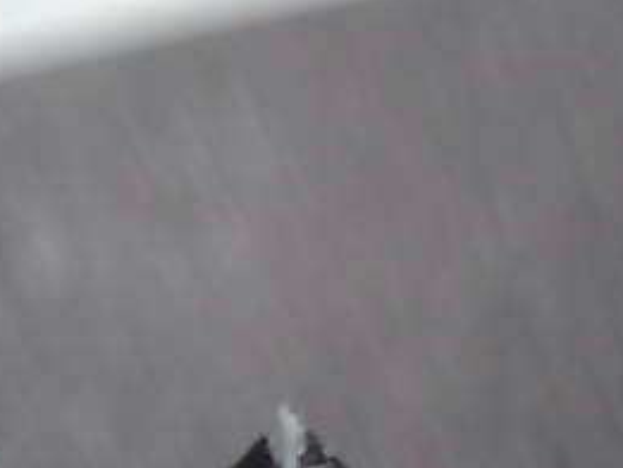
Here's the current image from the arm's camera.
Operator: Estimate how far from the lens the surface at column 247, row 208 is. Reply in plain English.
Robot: About 0.498 meters from the camera.
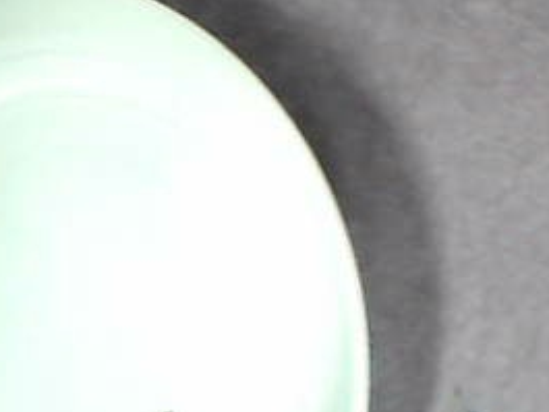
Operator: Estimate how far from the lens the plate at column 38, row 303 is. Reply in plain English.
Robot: About 0.278 meters from the camera.
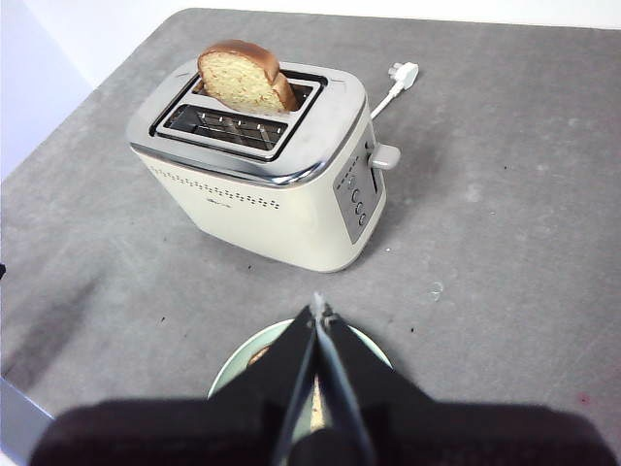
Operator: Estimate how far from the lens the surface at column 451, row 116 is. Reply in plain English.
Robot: About 0.619 meters from the camera.
